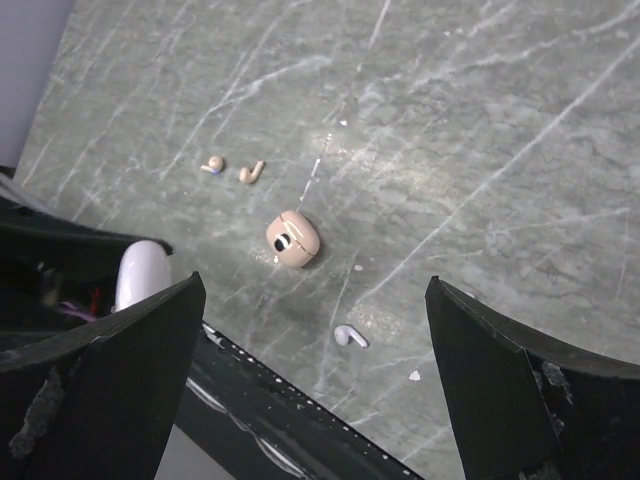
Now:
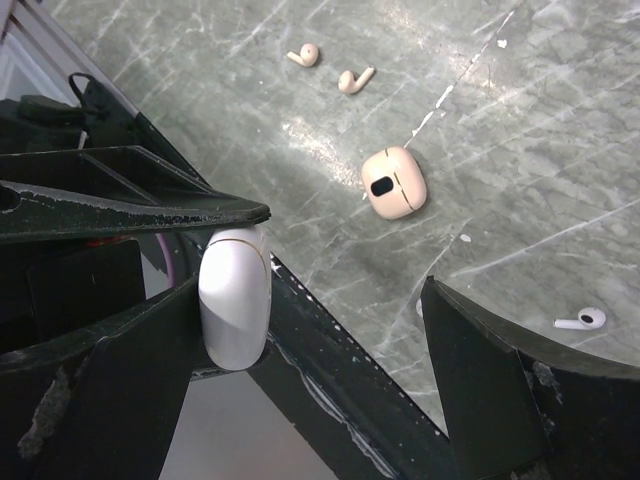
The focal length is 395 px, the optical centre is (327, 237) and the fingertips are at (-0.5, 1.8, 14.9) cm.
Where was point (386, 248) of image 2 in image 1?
[302, 295]
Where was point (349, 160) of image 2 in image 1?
[259, 232]
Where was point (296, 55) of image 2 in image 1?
[207, 166]
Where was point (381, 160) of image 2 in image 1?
[277, 222]
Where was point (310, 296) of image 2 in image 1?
[251, 358]
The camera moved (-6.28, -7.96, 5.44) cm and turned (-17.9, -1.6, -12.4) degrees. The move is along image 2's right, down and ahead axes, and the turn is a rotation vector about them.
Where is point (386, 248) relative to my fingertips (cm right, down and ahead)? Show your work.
In image 1: (302, 295)
Lens distortion: small
Without the rotation = (302, 295) rotated by (17.9, 1.6, 12.4) degrees = (314, 166)
Shift in y = 166 − 248 = -82 px
Pixels from centre = 166 − 237 = -71 px
Depth = (focal length × move down − pixels from centre × move ahead) ÷ shift = (395 × (-7.96) − (-71) × 5.44) ÷ (-82) = (-3144.2 − (-386.24)) ÷ (-82) = -2757.96 ÷ (-82) = 33.6 cm
Right of the camera = (x − centre x) × depth ÷ focal length = (386 − 327) × 33.6 ÷ 395 = 5.0 cm
Down from the camera = (y − centre y) × depth ÷ focal length = (248 − 237) × 33.6 ÷ 395 = 0.9 cm
From the fingertips = (right, down, depth) − fingertips = (5.0, 0.9, 33.6) − (-0.5, 1.8, 14.9) = (5.5, -0.9, 18.7) cm
Between the fingers? no
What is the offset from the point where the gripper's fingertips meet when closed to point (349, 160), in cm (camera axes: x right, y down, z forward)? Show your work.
In image 1: (259, 232)
Lens distortion: small
Without the rotation = (259, 232) rotated by (17.9, 1.6, 12.4) degrees = (283, 91)
Shift in y = 91 − 160 = -69 px
Pixels from centre = 91 − 237 = -146 px
Depth = (focal length × move down − pixels from centre × move ahead) ÷ shift = (395 × (-7.96) − (-146) × 5.44) ÷ (-69) = (-3144.2 − (-794.24)) ÷ (-69) = -2349.96 ÷ (-69) = 34.1 cm
Right of the camera = (x − centre x) × depth ÷ focal length = (349 − 327) × 34.1 ÷ 395 = 1.9 cm
Down from the camera = (y − centre y) × depth ÷ focal length = (160 − 237) × 34.1 ÷ 395 = -6.6 cm
From the fingertips = (right, down, depth) − fingertips = (1.9, -6.6, 34.1) − (-0.5, 1.8, 14.9) = (2.4, -8.4, 19.2) cm
Between the fingers? no
